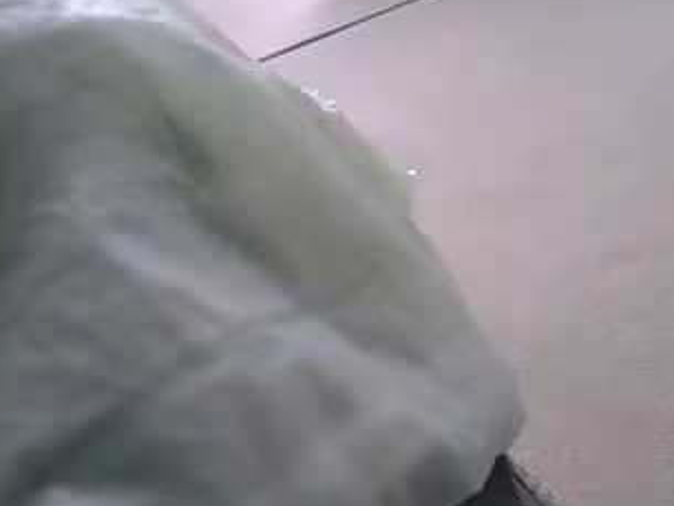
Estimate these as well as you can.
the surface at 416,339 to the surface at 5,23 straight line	4 cm
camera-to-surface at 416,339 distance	6 cm
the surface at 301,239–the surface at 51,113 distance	2 cm
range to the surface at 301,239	6 cm
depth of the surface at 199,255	6 cm
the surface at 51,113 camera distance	6 cm
